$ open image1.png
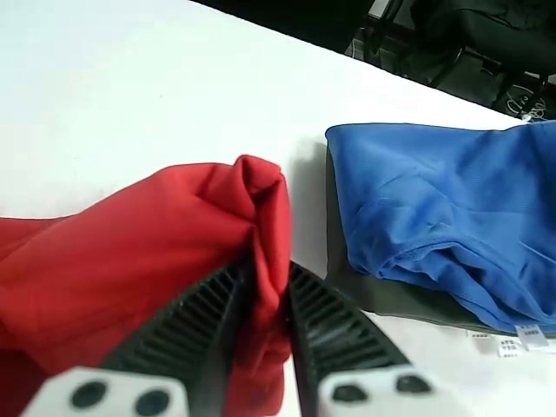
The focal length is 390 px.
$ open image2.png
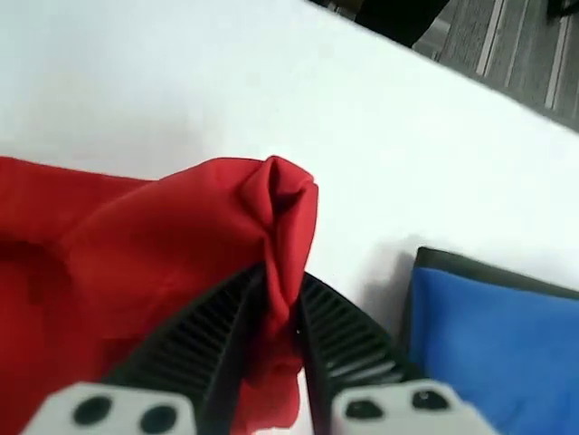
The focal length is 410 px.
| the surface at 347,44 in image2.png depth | 10.6 in. |
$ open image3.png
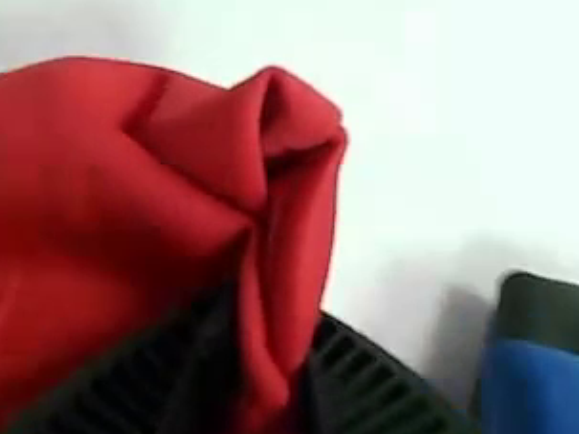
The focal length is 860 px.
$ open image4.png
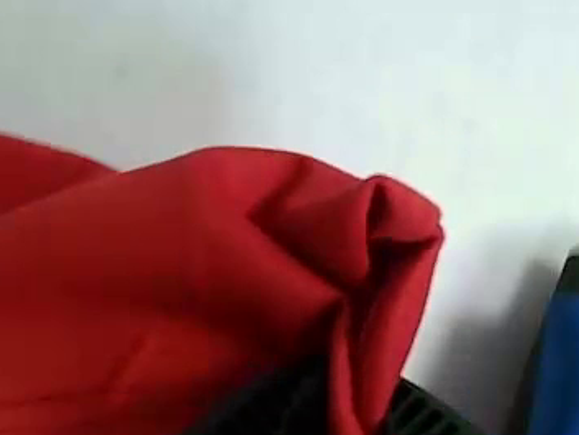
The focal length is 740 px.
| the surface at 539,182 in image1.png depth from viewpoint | 9.2 in. |
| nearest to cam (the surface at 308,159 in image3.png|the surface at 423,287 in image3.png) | The surface at 308,159 in image3.png. |
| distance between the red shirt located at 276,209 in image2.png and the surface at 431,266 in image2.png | 4.5 in. |
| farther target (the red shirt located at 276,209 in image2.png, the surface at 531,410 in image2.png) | The surface at 531,410 in image2.png. |
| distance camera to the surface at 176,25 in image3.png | 6.8 in. |
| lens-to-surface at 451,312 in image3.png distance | 6.9 in. |
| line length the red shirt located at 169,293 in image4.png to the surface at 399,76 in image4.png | 3.7 in. |
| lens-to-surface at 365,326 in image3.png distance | 6.7 in. |
